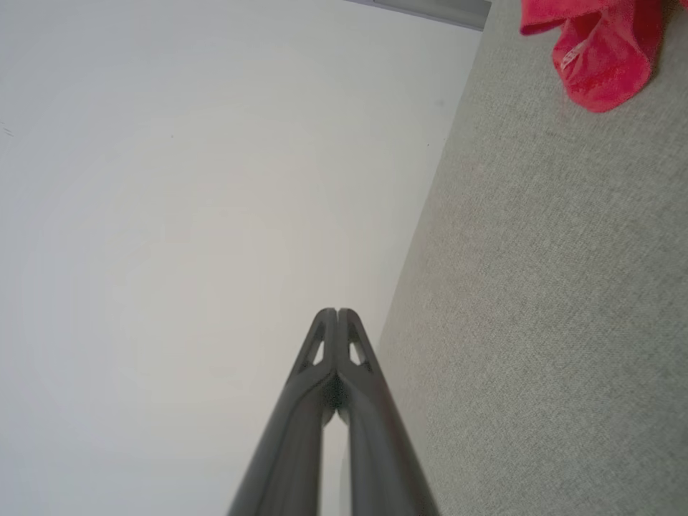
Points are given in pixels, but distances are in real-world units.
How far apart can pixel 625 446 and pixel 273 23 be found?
56.6 centimetres

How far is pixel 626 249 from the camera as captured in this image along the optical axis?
0.143m

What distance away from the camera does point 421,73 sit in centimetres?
52.5

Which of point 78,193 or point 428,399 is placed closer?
point 428,399

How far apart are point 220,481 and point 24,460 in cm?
42.9

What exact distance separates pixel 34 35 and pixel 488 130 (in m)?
0.616

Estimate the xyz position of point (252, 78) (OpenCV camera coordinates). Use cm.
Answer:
(-13.6, -26.6, 51.3)

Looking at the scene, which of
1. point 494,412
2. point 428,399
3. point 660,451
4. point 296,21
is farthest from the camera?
point 296,21

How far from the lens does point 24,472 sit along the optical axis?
721mm

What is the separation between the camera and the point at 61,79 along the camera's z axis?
19.22 inches

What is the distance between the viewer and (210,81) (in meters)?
0.512

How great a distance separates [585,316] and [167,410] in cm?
86.5

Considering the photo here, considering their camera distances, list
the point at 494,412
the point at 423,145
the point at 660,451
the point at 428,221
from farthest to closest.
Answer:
the point at 423,145 > the point at 428,221 > the point at 494,412 > the point at 660,451

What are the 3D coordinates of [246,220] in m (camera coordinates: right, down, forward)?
(-0.170, -0.065, 0.608)

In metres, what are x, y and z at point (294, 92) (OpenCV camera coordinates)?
(-0.076, -0.250, 0.527)

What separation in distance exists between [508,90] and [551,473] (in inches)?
9.31

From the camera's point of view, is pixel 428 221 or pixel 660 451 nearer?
pixel 660 451

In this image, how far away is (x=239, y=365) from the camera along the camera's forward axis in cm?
69.4

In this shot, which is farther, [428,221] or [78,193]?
[78,193]

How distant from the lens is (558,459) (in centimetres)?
16.2

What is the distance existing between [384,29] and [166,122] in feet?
1.170

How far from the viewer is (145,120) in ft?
1.745

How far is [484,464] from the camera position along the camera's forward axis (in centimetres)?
21.3
